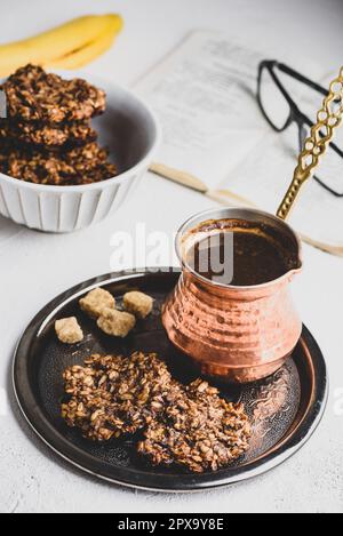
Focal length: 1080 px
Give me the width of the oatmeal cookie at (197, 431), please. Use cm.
Close to 6.8 centimeters.
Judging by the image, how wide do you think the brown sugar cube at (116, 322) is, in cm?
1.8 centimeters
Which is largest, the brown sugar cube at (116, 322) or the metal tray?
The metal tray is larger.
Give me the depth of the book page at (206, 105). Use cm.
It's about 101.5 centimeters away.
